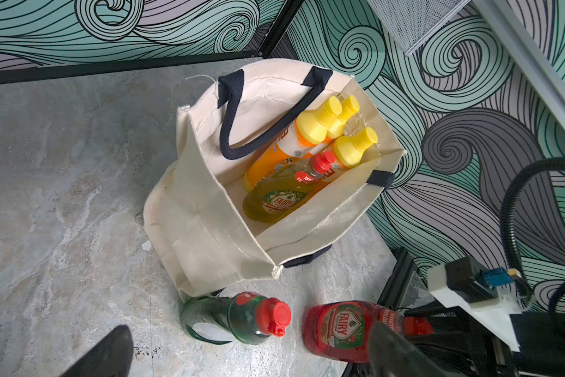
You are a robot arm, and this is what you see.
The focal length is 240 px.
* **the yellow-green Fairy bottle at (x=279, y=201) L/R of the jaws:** Right
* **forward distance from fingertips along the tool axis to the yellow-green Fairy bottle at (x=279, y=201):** 324 mm
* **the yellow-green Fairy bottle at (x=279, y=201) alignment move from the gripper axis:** Right by 54 mm and down by 116 mm
